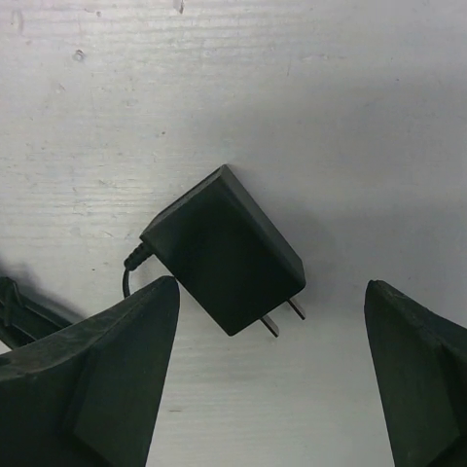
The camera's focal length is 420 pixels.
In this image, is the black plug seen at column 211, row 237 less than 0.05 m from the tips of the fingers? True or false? true
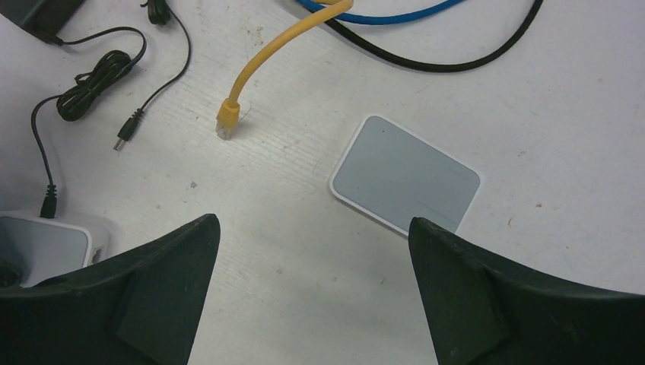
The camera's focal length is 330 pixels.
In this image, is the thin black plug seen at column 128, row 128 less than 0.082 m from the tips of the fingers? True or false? false
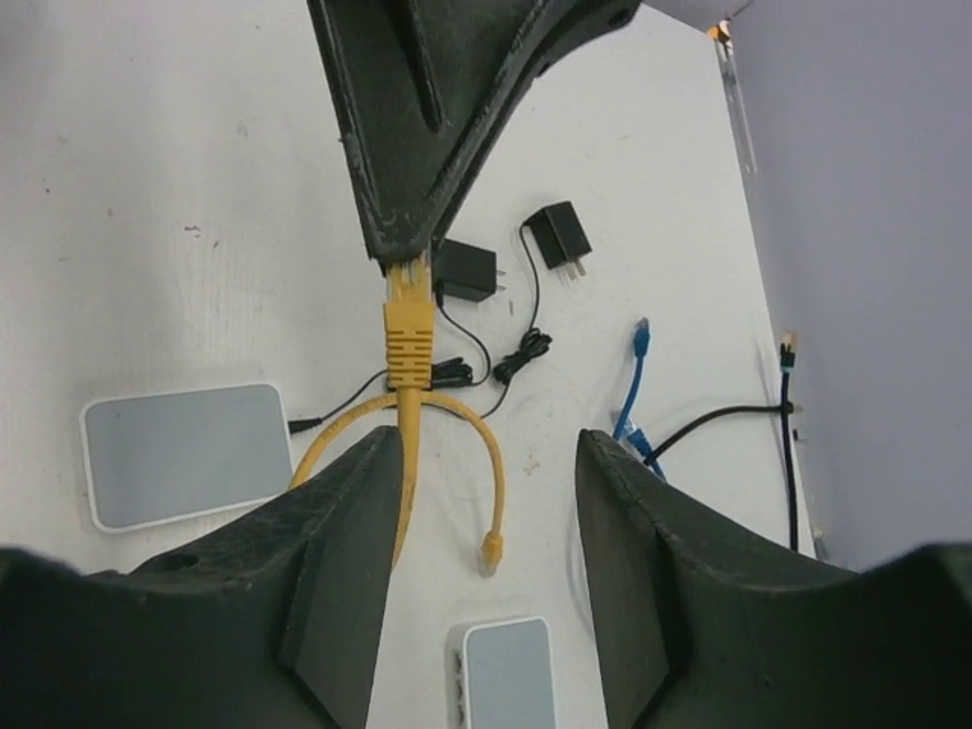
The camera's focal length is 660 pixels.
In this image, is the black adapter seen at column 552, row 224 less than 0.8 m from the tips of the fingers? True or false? true
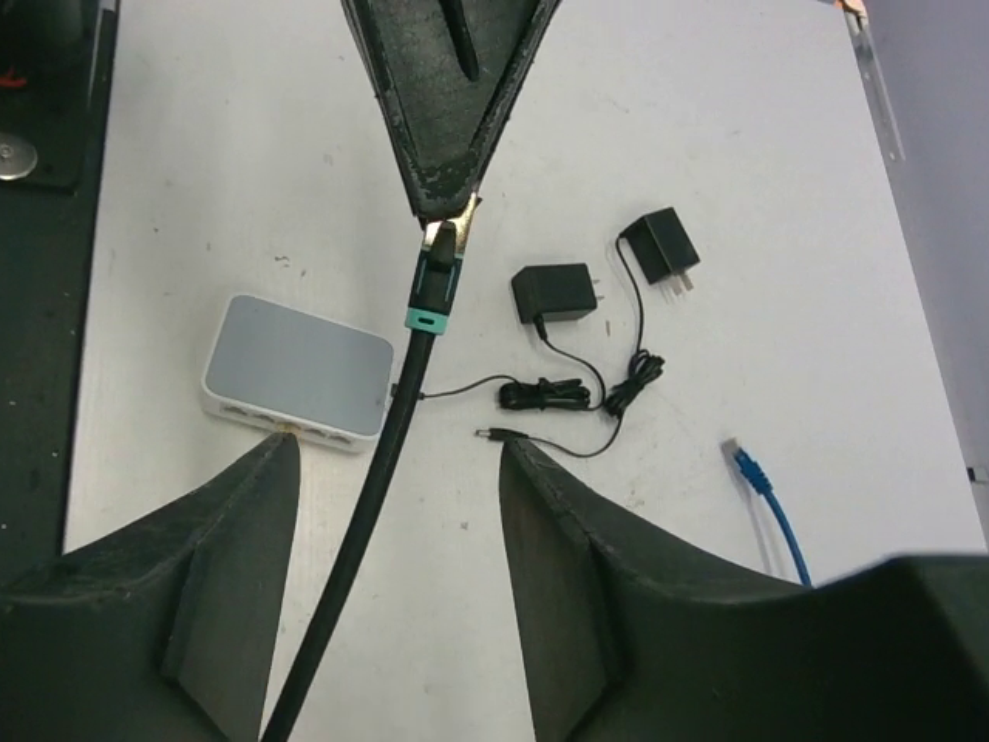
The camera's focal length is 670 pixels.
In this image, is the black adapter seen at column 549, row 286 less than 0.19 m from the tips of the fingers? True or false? false
